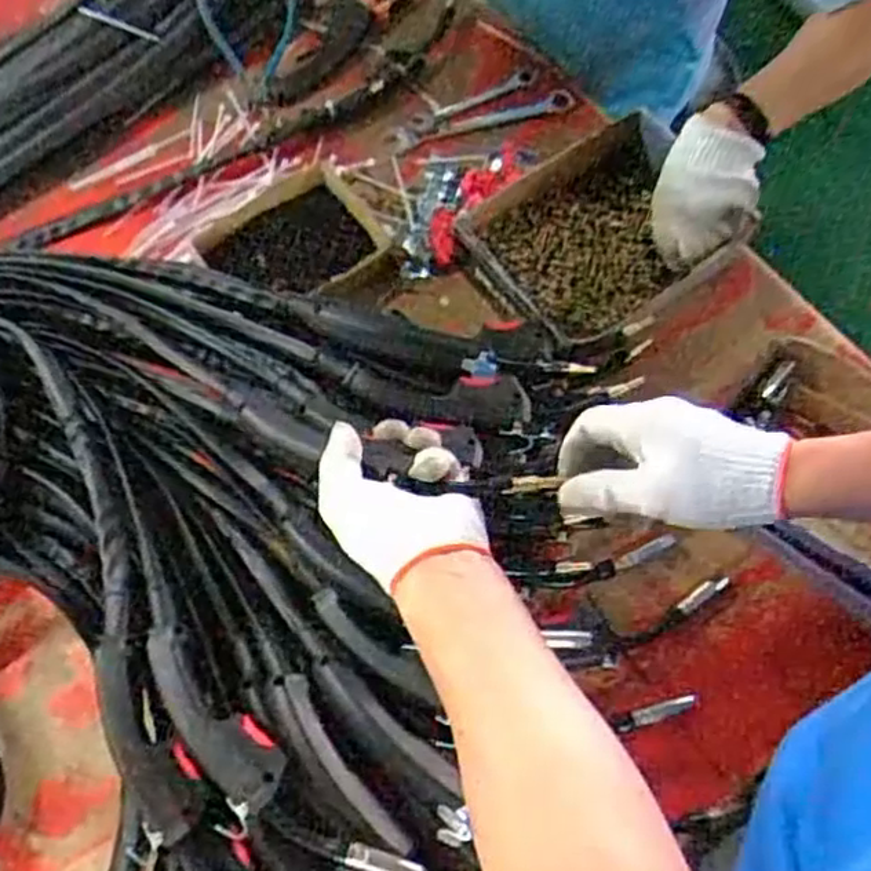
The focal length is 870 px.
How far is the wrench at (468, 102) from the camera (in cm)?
101.3
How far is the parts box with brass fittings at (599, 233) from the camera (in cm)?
88.6
